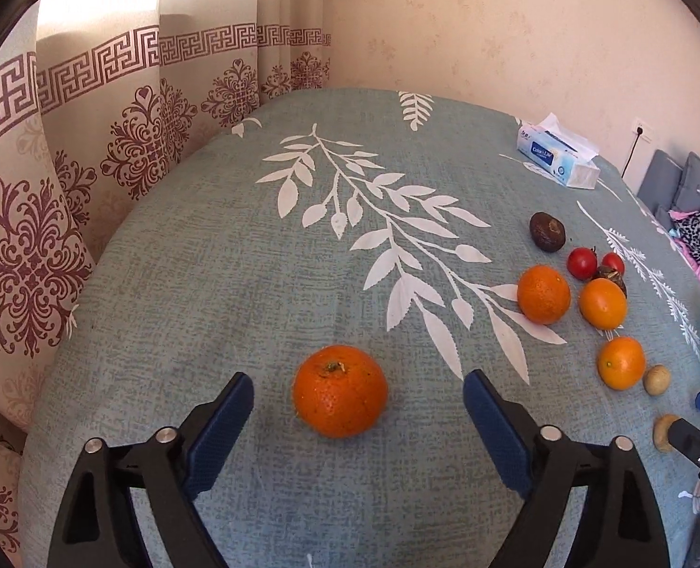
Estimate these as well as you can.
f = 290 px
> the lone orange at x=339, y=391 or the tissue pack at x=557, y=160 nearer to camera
the lone orange
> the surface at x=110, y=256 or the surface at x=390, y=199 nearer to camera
the surface at x=110, y=256
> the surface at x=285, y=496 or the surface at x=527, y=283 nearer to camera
the surface at x=285, y=496
